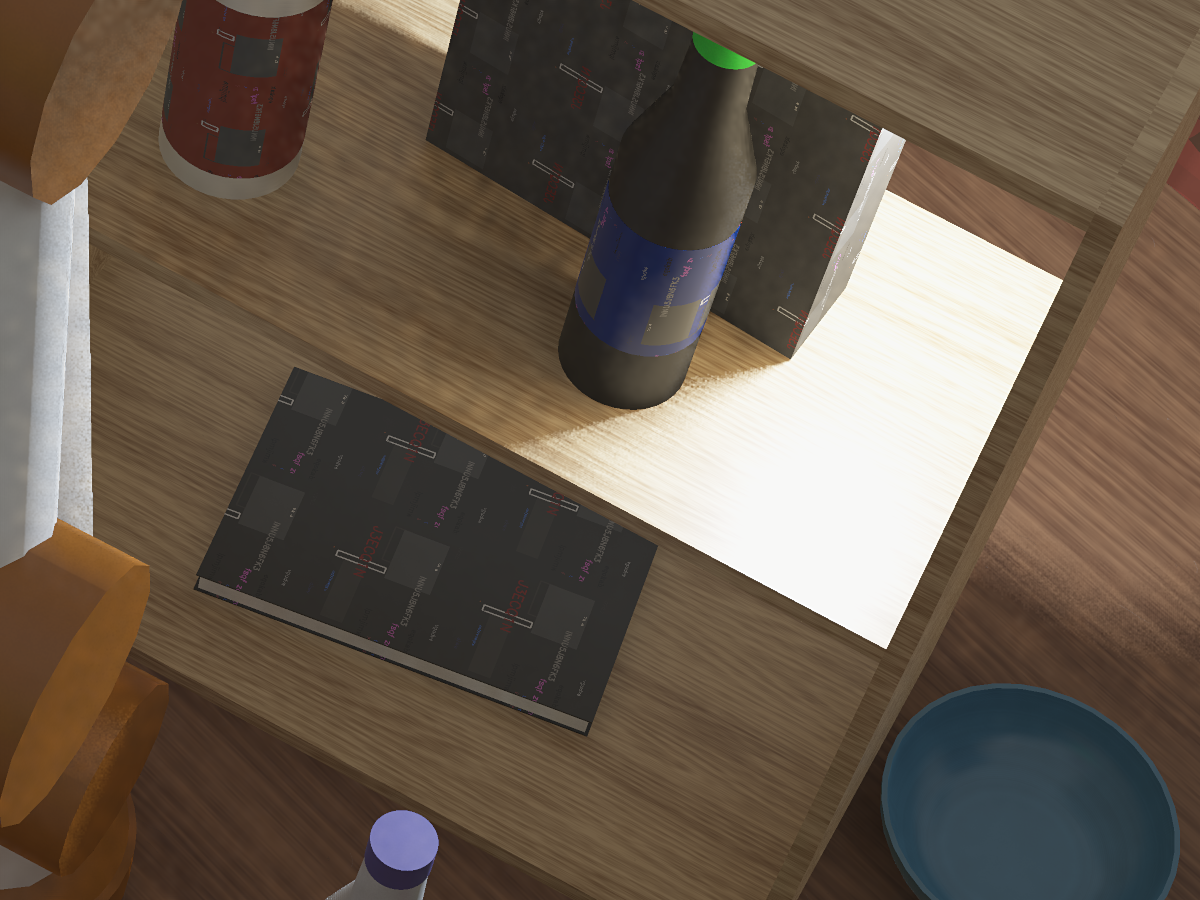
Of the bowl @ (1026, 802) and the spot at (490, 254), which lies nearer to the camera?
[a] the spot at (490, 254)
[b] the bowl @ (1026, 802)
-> a
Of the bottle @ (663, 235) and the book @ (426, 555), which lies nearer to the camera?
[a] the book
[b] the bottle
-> b
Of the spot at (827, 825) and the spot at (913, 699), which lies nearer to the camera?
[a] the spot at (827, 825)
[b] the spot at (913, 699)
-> a
